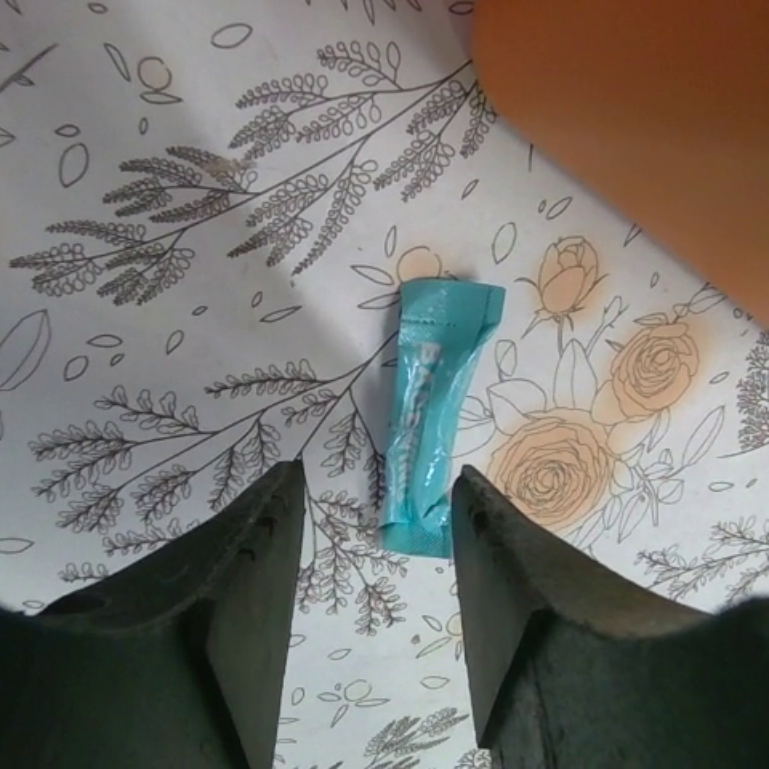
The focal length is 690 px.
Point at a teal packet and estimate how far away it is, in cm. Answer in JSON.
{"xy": [449, 308], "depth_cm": 15.9}
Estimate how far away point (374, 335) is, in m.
0.16
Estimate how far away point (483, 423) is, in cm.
17.9
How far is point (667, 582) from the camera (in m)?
0.22
